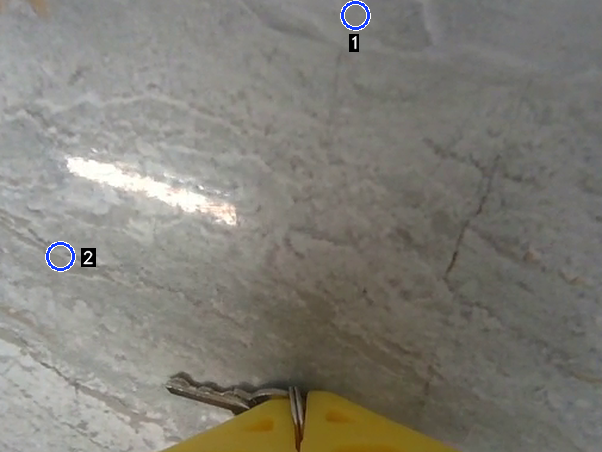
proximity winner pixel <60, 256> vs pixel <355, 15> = pixel <355, 15>
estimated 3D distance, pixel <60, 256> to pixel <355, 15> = 0.07 m
